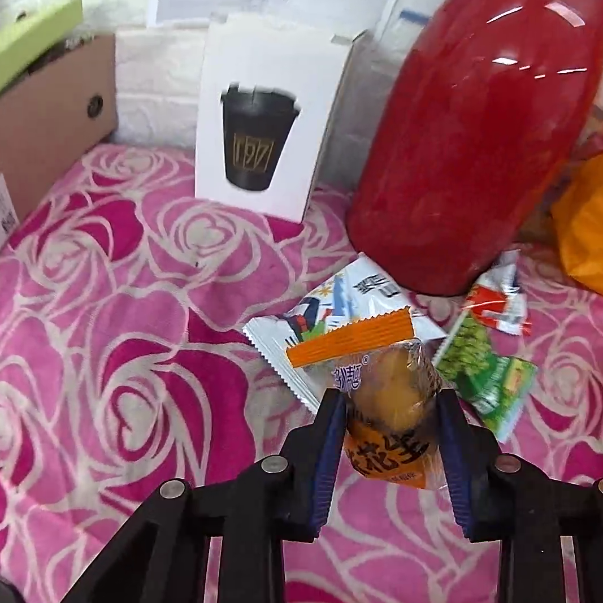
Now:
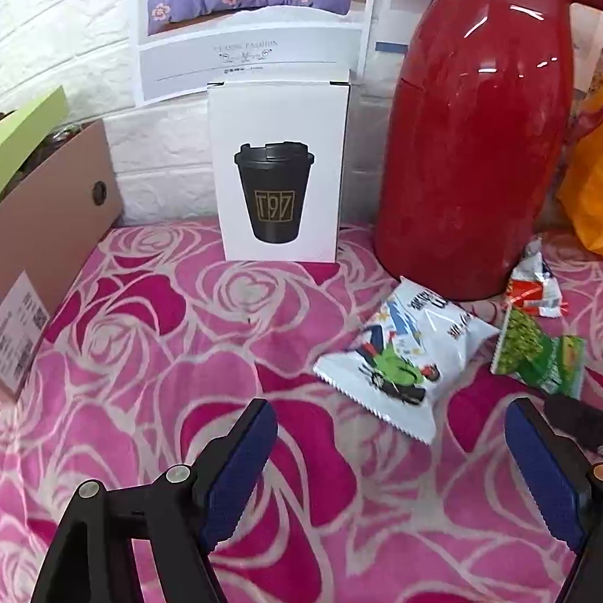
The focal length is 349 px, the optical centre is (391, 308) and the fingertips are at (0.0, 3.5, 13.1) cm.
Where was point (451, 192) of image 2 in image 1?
[438, 178]
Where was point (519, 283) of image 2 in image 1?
[484, 290]
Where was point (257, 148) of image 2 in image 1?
[245, 91]
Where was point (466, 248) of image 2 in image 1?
[440, 239]
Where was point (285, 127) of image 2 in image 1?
[278, 75]
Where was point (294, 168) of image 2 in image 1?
[277, 118]
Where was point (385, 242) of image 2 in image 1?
[357, 214]
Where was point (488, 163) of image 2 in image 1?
[483, 157]
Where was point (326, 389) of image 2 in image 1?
[251, 352]
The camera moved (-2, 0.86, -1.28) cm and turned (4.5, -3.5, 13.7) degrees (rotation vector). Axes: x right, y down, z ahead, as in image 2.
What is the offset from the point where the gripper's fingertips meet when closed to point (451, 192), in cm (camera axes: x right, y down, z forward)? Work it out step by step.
Match in image 1: (438, 178)
Lens distortion: too large to triangulate
Estimated depth: about 22.6 cm
Right of the camera: about 4.1 cm
Down from the camera: about -7.9 cm
From the fingertips = (right, down, depth) - fingertips = (4.1, -7.9, 22.6) - (0.0, 3.5, 13.1) = (4.1, -11.4, 9.5) cm
Would closing now pinch that exact spot? no
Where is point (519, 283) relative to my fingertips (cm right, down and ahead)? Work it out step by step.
Match in image 1: (484, 290)
Lens distortion: too large to triangulate
Estimated depth: about 26.6 cm
Right of the camera: about 10.3 cm
Down from the camera: about -1.9 cm
From the fingertips = (right, down, depth) - fingertips = (10.3, -1.9, 26.6) - (0.0, 3.5, 13.1) = (10.3, -5.4, 13.5) cm
Would closing now pinch that exact spot? no
